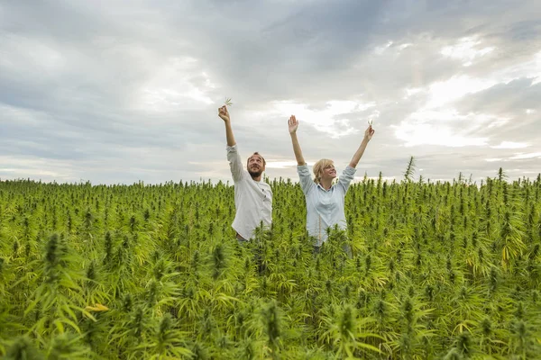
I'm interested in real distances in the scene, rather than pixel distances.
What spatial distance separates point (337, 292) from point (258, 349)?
214 cm

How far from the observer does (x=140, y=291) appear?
154 inches

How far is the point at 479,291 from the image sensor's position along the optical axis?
5.11 metres

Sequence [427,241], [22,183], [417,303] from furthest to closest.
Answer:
[22,183] → [427,241] → [417,303]

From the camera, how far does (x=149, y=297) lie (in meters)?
3.06

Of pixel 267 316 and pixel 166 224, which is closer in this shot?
pixel 267 316

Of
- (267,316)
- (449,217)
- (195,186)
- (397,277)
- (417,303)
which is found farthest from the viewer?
(195,186)

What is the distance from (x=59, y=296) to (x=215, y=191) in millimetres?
11746

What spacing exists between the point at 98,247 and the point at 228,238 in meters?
2.47

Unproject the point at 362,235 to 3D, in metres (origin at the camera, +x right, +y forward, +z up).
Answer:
(1.94, 7.15, -1.18)

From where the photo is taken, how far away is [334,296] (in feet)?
13.6

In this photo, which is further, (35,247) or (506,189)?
(506,189)

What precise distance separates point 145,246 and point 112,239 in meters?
1.79

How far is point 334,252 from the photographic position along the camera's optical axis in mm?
5480

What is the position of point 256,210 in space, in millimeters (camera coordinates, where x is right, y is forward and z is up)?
(-270, 6504, -583)

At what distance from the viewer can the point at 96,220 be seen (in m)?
6.88

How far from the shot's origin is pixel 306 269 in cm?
541

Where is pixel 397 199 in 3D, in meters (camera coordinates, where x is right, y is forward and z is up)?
(3.89, 10.34, -0.60)

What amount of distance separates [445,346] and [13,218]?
319 inches

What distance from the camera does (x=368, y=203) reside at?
396 inches

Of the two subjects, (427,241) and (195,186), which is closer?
(427,241)

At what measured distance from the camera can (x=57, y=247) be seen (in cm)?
260

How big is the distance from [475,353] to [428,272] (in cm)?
244
